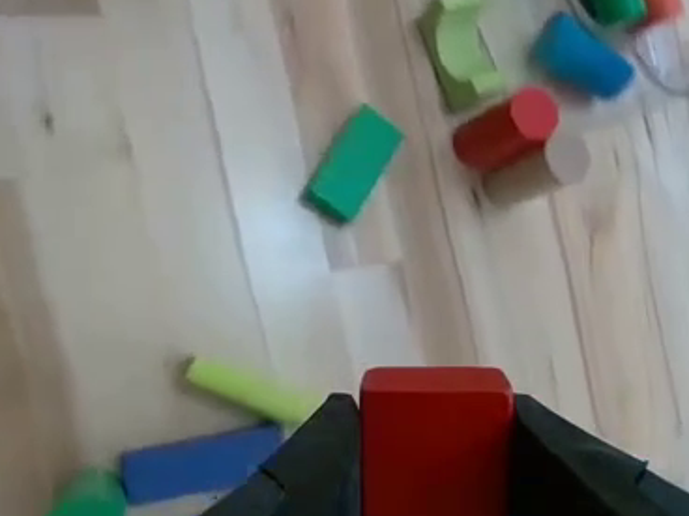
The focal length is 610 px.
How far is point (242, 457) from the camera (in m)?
0.292
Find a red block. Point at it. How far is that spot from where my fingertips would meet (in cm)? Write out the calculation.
Where the fingertips would meet: pixel (437, 418), depth ≈ 10.9 cm
Red block: pixel (506, 133), depth ≈ 32.3 cm
Forward = object depth − fingertip depth = 32.3 − 10.9 = 21.4 cm
Right of the fingertips ≈ 5.8 cm
Down from the fingertips ≈ -11.5 cm
Distance = √(forward² + right² + down²) = √(21.4² + 5.8² + (-11.5)²) = 25.0 cm
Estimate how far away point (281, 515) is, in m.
0.064
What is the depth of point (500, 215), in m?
0.377
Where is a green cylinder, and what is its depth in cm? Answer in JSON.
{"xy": [615, 15], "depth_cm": 39.0}
